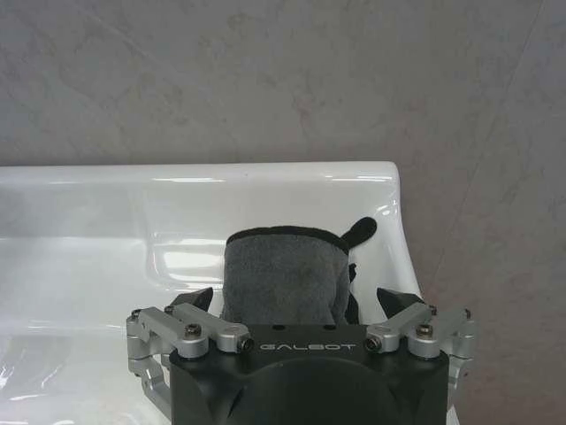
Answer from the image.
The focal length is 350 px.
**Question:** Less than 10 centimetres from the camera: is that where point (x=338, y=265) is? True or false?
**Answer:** false

